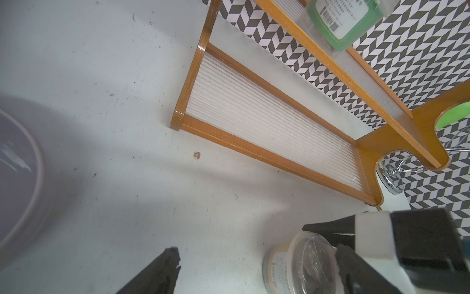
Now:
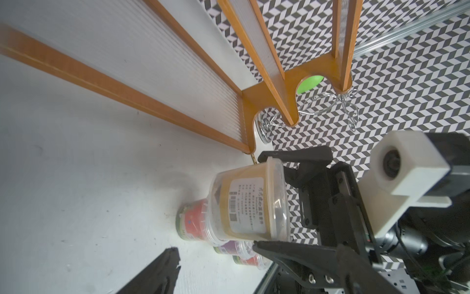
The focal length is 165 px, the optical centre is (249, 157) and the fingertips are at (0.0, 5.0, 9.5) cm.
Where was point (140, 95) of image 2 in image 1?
[277, 157]
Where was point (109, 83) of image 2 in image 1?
[261, 151]
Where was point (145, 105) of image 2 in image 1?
[282, 164]
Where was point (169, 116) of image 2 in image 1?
[299, 170]
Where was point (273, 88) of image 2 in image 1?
[400, 128]
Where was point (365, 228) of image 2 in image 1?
out of view
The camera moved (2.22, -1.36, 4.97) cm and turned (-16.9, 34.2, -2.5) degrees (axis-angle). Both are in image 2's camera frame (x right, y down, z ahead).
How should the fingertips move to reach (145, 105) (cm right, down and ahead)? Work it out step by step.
In image 1: (282, 164)
Lens distortion: small
Corrected for the turn = (282, 164) rotated by (16.9, -34.2, 2.5) degrees = (179, 111)
Shift in x = 179 − 145 = 34 px
Pixels from centre = 179 − 249 = -70 px
Depth = (focal length × move right − pixels from centre × move ahead) / shift = (165 × 2.22 − (-70) × 4.97) / 34 = (366.3 − (-347.9)) / 34 = 714.2 / 34 = 21.0 cm
Right of the camera ≈ -13.4 cm
Down from the camera ≈ -6.2 cm
From the fingertips = (right, down, depth) − fingertips = (-13.4, -6.2, 21.0) − (0.0, 5.0, 9.5) = (-13.4, -11.2, 11.5) cm
Between the fingers? no
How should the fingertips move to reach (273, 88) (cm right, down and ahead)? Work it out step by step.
In image 1: (400, 128)
Lens distortion: small
Corrected for the turn = (400, 128) rotated by (16.9, -34.2, 2.5) degrees = (280, 92)
Shift in x = 280 − 273 = 7 px, too small to triangulate
Depth by eye ≈ 28.3 cm
Right of the camera ≈ 4.1 cm
Down from the camera ≈ -11.3 cm
From the fingertips = (right, down, depth) − fingertips = (4.1, -11.3, 28.3) − (0.0, 5.0, 9.5) = (4.1, -16.3, 18.8) cm
Between the fingers? no
